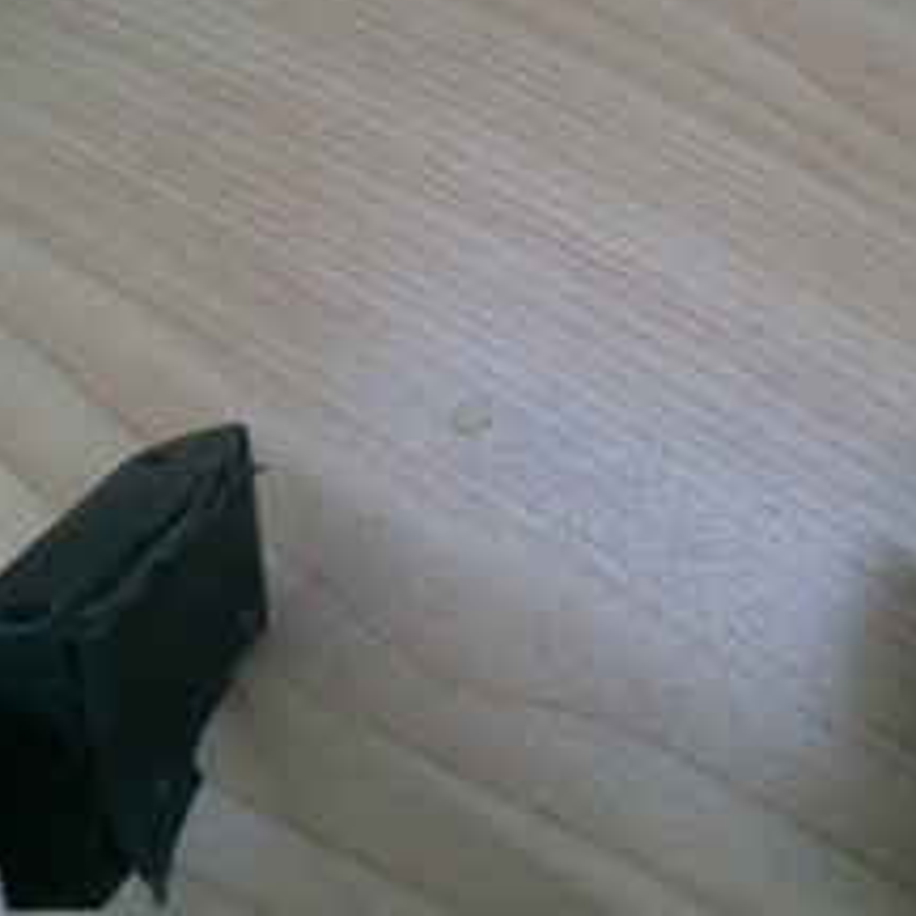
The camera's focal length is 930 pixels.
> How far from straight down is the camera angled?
26 deg
